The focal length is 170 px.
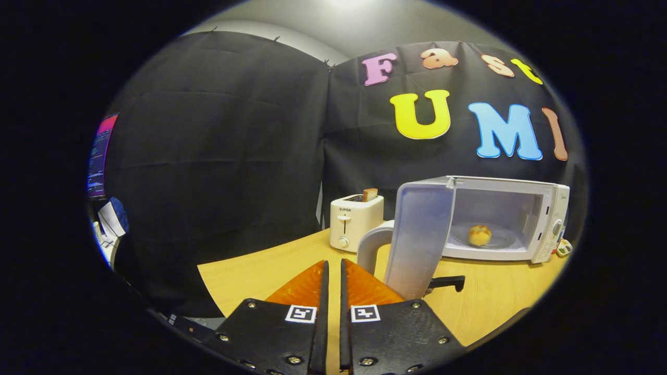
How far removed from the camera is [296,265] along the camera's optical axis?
36.8 centimetres

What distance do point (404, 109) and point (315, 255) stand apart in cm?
81.6

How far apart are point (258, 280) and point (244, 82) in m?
0.928

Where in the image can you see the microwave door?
(417, 239)

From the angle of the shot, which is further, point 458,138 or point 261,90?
point 261,90

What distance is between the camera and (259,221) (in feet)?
2.432

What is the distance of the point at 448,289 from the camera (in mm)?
230

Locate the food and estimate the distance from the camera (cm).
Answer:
(479,235), 30.1 cm

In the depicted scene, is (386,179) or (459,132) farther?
(386,179)

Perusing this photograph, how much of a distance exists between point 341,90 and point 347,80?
10.5 centimetres

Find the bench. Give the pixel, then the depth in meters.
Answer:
(250, 276), 0.298 meters

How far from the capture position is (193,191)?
50.8 cm

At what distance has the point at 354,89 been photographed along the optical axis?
860 mm

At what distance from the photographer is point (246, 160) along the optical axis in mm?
667

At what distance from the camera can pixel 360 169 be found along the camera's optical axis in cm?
87.3

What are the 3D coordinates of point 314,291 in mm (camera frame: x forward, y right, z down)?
(91, -15, 70)

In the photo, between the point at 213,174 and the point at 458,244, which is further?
the point at 213,174

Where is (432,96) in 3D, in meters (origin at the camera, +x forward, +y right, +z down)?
(0.591, 0.450, -0.538)

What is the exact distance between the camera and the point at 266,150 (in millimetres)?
729

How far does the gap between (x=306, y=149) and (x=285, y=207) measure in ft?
1.215
